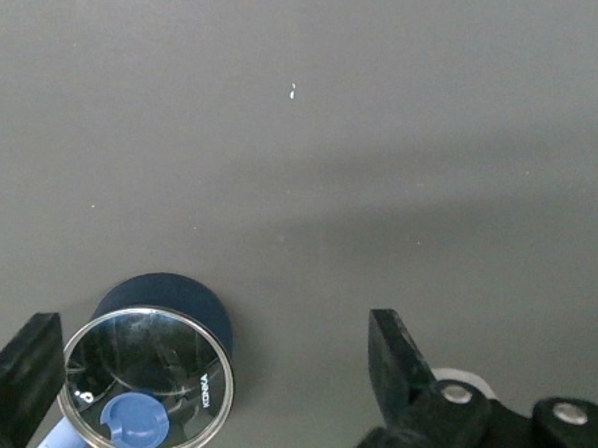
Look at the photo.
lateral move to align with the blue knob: Left 9.3cm
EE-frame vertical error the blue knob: Down 21.3cm
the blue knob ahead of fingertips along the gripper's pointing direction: 28.9cm
